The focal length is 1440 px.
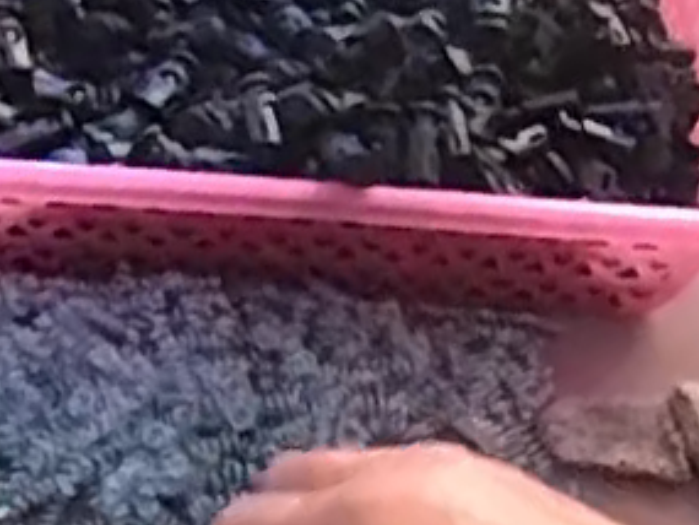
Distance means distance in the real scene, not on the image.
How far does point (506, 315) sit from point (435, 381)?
43 millimetres

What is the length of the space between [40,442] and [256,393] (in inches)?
2.55

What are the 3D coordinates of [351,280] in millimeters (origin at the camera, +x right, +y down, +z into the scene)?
(1, 6, 464)

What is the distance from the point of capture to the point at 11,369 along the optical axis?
16.91 inches

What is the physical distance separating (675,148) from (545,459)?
112mm

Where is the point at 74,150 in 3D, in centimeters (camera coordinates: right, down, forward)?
(-8.5, -3.5, 44.1)

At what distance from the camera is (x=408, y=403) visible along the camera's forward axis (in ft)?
1.448

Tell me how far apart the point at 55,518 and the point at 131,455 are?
0.091ft

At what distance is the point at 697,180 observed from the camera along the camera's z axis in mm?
485

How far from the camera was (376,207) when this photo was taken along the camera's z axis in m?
0.410

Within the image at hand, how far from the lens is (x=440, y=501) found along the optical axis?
0.328 metres

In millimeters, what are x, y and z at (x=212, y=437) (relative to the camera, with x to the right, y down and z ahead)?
(-40, 51, 420)

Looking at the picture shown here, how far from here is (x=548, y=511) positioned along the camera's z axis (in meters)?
0.341

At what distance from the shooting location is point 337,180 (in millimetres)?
412

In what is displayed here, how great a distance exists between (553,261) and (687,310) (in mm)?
68

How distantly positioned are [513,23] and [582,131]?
4.8cm

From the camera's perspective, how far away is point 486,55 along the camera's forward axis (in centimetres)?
47.5

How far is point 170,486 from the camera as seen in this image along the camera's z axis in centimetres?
41.3
